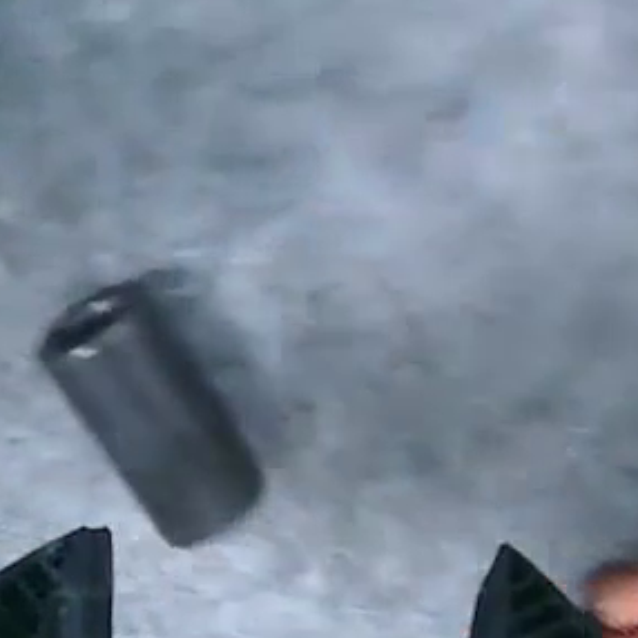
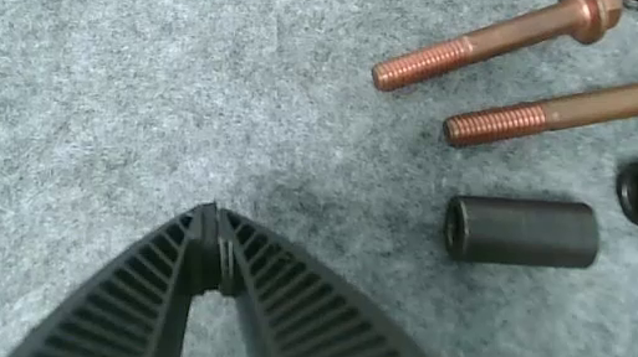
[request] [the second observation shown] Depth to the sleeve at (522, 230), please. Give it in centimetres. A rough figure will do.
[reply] 14cm
